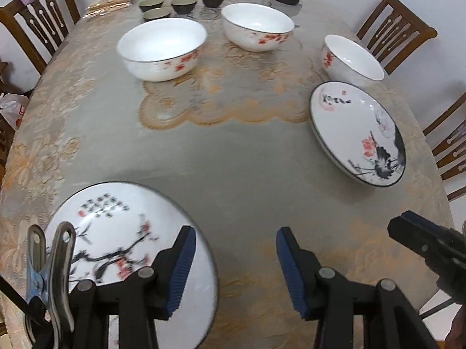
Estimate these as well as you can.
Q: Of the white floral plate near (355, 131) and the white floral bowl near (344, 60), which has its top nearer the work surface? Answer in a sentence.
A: The white floral plate is less tall.
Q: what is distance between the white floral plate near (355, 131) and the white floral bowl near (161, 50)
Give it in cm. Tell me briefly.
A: Just about 32.6cm.
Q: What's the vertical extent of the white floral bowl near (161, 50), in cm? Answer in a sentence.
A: Its top is 6.3cm up.
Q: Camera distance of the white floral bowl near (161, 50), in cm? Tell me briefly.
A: Around 27.7cm.
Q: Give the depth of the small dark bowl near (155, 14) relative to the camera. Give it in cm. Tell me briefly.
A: Depth: 31.4cm.
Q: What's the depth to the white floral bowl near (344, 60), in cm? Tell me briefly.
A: 33.3cm from the camera.
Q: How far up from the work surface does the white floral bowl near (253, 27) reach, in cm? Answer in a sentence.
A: It's 6.4cm tall.
